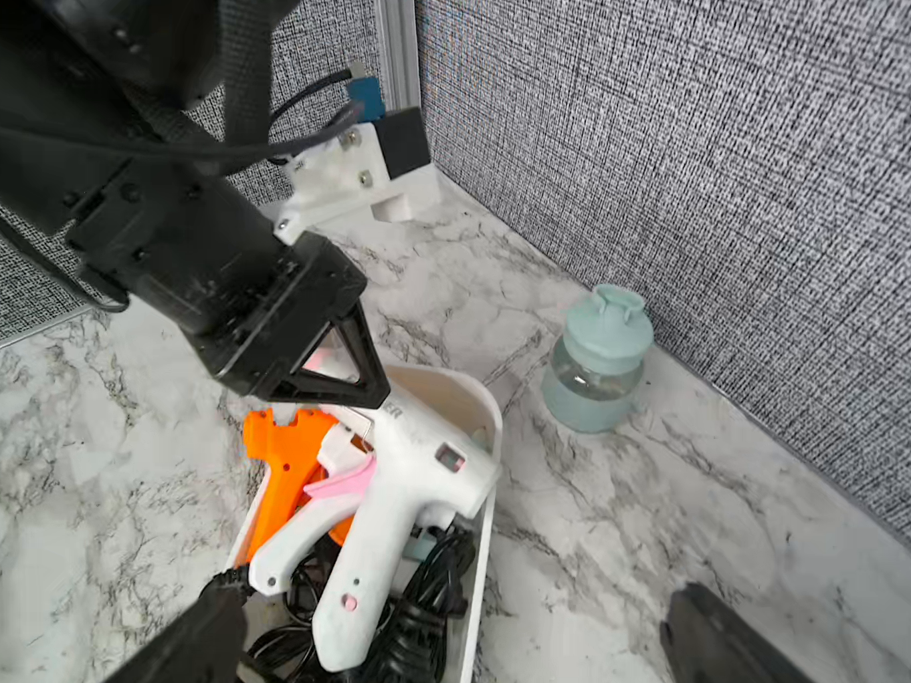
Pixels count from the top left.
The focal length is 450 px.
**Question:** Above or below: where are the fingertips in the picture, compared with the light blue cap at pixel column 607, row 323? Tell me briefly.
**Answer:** The fingertips appear below the light blue cap at pixel column 607, row 323 in the picture.

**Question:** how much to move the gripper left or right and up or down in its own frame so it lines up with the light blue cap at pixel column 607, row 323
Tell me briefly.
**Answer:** Go 4.6 in right and 1.8 in down.

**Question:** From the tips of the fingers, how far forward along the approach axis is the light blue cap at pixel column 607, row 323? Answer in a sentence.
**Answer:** The forward offset of the light blue cap at pixel column 607, row 323 from the gripper's fingertips along the gripper's pointing direction is 10.4 in.

